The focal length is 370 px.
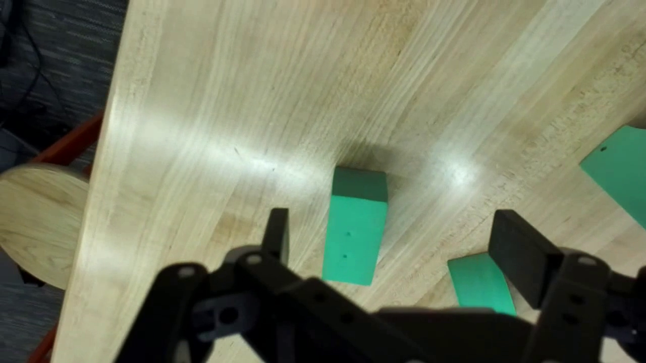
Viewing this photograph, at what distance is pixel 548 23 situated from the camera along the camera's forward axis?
0.687 ft

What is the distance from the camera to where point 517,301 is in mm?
317

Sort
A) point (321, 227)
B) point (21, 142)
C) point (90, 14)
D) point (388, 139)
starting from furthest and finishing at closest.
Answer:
point (21, 142) → point (90, 14) → point (321, 227) → point (388, 139)

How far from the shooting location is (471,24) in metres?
0.21

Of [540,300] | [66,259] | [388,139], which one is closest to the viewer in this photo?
[540,300]

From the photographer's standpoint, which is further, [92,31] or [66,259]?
[92,31]

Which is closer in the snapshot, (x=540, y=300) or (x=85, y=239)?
(x=540, y=300)

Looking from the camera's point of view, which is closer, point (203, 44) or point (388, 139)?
point (203, 44)

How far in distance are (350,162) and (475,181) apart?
0.09m

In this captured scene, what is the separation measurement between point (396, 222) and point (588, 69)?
15.6cm

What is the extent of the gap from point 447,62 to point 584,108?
9.2 centimetres

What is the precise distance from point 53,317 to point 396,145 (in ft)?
8.02

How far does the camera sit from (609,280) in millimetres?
108

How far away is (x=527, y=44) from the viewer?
0.708 feet

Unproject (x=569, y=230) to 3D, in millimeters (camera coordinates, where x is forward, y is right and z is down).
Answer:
(280, 186, 37)

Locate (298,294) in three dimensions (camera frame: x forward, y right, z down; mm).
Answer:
(90, -6, 27)

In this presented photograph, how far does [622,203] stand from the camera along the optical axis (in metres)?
0.21

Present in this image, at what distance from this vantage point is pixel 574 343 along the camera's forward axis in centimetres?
7.5

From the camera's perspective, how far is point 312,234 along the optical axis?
30.2 cm

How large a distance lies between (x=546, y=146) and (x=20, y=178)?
85.3cm

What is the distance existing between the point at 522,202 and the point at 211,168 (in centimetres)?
23.0

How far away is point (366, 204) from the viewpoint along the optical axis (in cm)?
23.7

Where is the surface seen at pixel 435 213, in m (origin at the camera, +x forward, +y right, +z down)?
(0.282, 0.085, 0.024)
